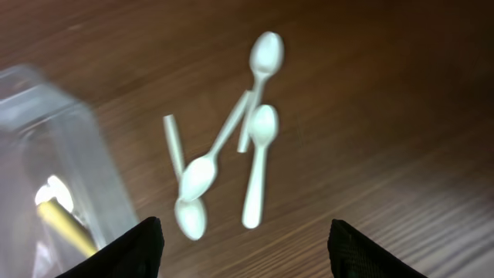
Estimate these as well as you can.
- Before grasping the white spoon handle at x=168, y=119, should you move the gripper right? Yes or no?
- No
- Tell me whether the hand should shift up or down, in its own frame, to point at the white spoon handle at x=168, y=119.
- Down
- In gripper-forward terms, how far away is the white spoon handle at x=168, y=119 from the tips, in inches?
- 9.9 inches
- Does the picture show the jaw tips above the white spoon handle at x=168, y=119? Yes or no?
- No
